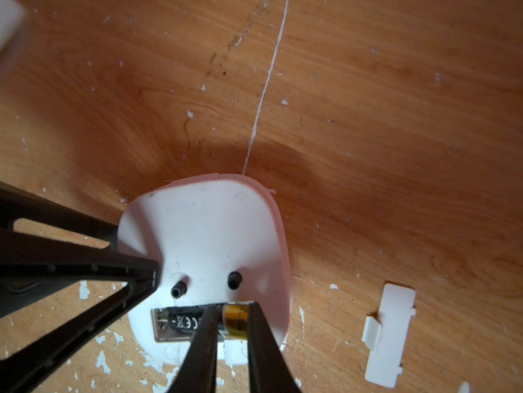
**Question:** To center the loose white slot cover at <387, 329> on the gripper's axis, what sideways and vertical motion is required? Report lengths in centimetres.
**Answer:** 9.3 cm right, 4.2 cm down

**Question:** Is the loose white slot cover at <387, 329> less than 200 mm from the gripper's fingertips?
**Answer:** yes

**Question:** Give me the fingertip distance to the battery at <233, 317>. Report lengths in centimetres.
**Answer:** about 0.8 cm

